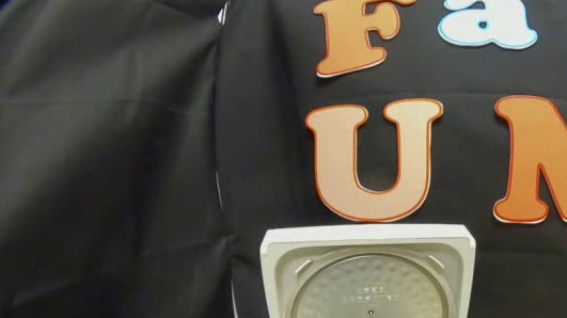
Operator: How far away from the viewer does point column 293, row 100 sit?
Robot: about 95 centimetres
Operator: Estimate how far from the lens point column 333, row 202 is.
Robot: about 83 centimetres
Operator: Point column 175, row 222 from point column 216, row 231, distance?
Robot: about 15 centimetres
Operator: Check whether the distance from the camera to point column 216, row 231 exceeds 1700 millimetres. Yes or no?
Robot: no
